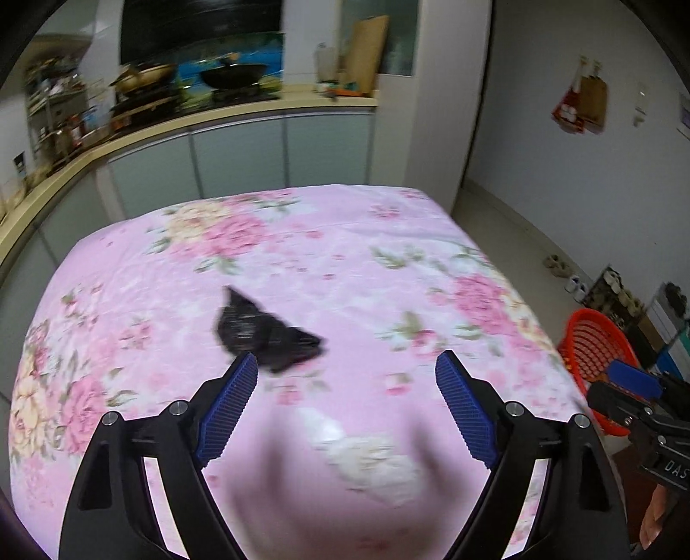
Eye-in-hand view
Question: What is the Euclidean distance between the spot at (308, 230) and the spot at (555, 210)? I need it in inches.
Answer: 80.4 inches

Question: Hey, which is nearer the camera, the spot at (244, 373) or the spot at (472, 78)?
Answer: the spot at (244, 373)

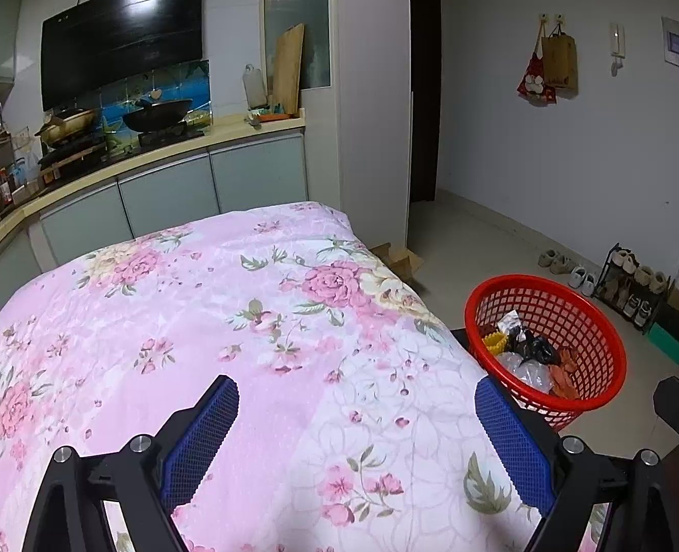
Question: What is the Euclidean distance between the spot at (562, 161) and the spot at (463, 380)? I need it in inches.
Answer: 75.8 inches

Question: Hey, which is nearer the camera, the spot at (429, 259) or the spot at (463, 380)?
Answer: the spot at (463, 380)

